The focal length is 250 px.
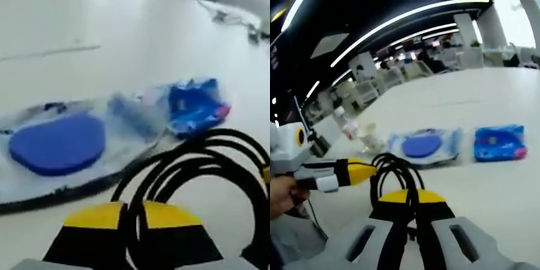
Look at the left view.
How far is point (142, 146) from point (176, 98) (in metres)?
0.104

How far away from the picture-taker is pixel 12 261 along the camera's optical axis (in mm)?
161

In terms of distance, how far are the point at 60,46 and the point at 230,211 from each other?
404 mm

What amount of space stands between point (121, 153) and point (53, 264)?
0.653 feet

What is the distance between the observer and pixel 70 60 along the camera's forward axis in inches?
16.02

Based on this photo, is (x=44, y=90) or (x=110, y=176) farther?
(x=44, y=90)

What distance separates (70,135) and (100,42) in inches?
11.98

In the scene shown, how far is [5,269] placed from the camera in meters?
0.154

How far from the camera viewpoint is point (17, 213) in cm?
19.3

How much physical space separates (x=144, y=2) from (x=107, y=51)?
557 mm

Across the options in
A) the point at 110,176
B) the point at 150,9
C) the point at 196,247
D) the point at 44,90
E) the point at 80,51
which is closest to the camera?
the point at 196,247

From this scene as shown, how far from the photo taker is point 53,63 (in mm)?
387

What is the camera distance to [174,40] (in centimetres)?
60.1

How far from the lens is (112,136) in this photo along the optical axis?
0.283 meters

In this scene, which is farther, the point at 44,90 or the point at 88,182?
the point at 44,90

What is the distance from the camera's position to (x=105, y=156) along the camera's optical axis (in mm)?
259

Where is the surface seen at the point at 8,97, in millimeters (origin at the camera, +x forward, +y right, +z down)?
(300, -172, -47)

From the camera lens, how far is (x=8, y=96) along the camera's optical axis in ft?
0.986

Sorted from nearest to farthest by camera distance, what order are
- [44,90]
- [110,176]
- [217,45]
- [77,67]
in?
[110,176] < [44,90] < [77,67] < [217,45]

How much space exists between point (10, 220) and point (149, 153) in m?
0.168

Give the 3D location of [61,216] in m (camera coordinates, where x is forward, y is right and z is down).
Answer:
(0.204, -0.064, 0.074)

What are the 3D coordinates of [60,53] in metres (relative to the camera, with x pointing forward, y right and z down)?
(0.418, -0.137, -0.147)
